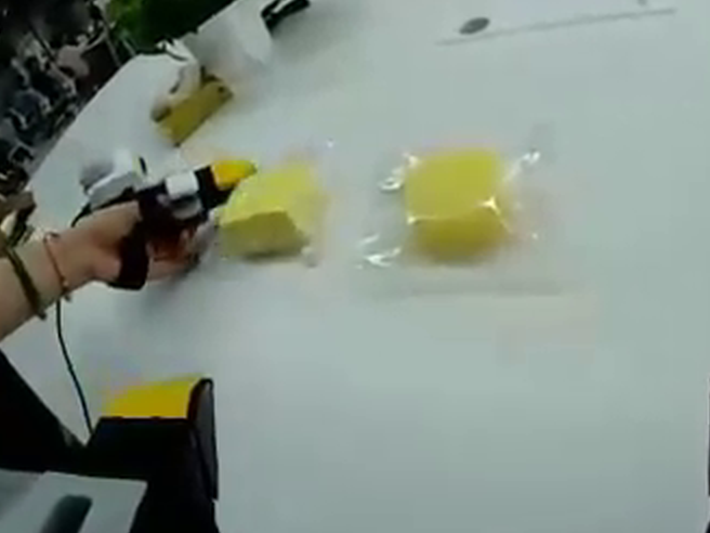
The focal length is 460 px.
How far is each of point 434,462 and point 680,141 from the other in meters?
0.291

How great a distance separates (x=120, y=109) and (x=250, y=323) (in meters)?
1.104

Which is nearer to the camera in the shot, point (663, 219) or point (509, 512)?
point (509, 512)

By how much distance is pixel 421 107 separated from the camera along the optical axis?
17.80 inches

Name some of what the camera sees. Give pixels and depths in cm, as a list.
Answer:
- yellow block (271,209): 40.0 cm

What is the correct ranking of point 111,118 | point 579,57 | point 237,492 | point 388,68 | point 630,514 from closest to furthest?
1. point 630,514
2. point 237,492
3. point 579,57
4. point 388,68
5. point 111,118

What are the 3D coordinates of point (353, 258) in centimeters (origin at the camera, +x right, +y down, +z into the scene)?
(-0.1, -0.6, 37.7)

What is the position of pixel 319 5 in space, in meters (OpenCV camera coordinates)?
(-0.098, -0.534, 0.846)

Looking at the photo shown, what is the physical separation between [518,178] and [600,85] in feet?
0.428

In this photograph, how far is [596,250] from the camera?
0.270 meters

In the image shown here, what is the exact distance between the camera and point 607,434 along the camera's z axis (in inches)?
8.26

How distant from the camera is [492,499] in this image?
0.224 m

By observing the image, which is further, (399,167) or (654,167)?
(399,167)

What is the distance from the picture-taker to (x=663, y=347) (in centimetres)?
21.5

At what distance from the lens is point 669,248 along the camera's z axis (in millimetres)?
241

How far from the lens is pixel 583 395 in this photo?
22.9cm

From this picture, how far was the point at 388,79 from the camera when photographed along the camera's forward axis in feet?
1.702

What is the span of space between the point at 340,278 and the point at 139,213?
8.77 inches
